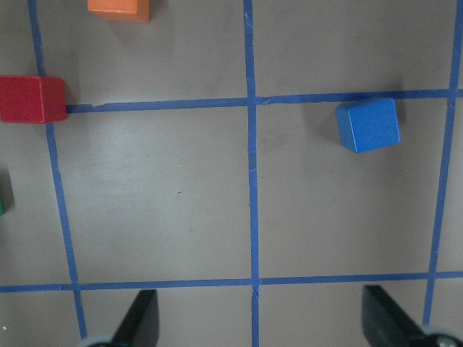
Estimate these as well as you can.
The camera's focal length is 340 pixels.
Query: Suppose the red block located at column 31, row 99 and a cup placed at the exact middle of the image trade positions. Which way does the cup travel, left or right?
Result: left
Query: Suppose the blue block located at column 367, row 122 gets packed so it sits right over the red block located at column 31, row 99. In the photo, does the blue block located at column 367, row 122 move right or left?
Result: left
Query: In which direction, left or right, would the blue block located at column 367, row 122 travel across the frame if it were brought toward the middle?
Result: left
